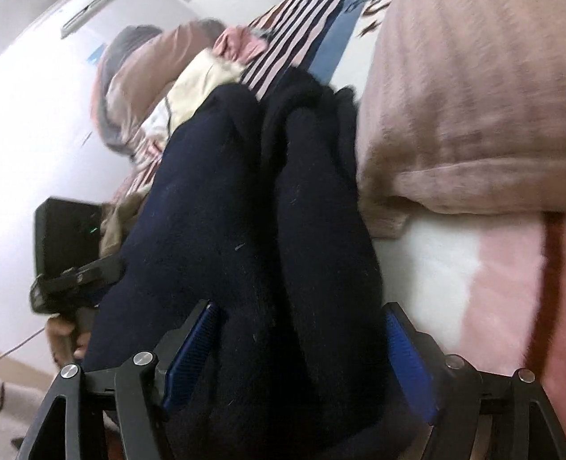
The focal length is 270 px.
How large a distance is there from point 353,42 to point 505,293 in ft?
1.08

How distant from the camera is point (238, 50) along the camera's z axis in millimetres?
621

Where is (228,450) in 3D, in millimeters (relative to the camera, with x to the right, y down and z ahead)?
(-20, 77, 71)

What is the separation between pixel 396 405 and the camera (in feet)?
0.26

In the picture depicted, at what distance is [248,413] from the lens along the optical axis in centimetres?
7.9

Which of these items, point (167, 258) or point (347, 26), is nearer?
point (167, 258)

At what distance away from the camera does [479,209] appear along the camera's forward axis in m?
0.09

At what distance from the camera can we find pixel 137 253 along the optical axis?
14.8 centimetres

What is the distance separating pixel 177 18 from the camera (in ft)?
8.14

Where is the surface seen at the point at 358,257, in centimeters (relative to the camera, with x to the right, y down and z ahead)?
(2.9, 1.1, 10.4)

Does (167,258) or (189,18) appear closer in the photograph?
(167,258)

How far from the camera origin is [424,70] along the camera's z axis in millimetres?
73

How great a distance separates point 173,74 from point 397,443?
98.6 centimetres

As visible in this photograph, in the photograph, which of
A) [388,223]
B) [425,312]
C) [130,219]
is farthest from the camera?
[130,219]

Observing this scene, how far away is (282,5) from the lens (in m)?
0.86

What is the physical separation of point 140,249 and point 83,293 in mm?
144

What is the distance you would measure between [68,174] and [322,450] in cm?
266.9

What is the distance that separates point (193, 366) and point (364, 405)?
6.1cm

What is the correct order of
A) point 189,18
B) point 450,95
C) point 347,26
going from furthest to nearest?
point 189,18
point 347,26
point 450,95

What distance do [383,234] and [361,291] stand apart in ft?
0.13

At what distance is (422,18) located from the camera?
0.07m

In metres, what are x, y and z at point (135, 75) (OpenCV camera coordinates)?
(-0.494, -0.512, 0.706)

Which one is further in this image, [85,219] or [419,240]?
[85,219]
